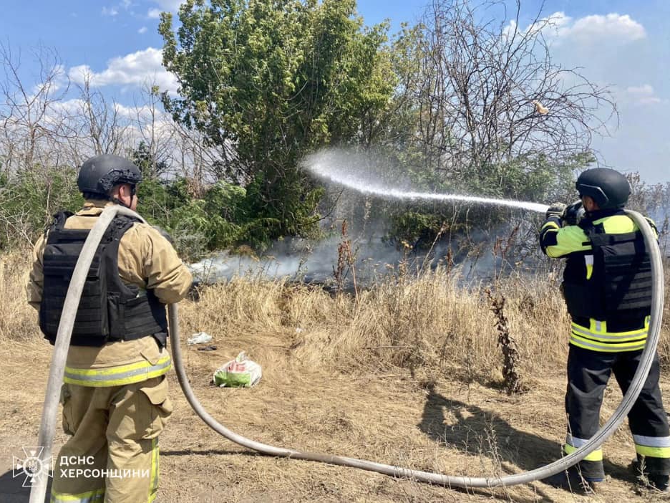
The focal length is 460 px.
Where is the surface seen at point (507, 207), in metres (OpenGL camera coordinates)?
(2.91, 0.74, -7.82)

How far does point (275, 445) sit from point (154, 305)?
1582mm

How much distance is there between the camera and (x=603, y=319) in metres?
2.92

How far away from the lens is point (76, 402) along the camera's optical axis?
2.37 m

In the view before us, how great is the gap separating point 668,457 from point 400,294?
9.61 ft

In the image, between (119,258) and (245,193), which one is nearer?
(119,258)

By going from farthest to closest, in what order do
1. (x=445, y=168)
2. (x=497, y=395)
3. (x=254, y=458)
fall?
(x=445, y=168) > (x=497, y=395) > (x=254, y=458)

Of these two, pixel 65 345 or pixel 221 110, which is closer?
pixel 65 345

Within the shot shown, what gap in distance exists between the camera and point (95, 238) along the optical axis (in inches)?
83.8

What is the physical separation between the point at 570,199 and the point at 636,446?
496cm

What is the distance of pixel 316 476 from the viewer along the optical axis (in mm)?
3041

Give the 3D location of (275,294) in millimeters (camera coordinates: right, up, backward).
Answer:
(-840, -598, -6523)

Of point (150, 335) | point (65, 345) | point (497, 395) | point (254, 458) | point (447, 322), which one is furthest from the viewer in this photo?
point (447, 322)

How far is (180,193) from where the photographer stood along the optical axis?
9.42 metres

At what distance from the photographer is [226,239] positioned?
8.20m

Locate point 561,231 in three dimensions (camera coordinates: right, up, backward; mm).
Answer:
(1478, 133, -3031)

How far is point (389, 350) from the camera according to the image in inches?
197

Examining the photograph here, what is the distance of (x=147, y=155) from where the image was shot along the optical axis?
9.99 metres

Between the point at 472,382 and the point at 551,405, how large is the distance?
0.74 m

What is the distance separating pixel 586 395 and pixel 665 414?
1.85 feet

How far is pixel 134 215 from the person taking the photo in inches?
98.2

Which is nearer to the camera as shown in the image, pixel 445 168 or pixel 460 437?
pixel 460 437

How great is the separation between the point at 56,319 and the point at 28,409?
2.40 m
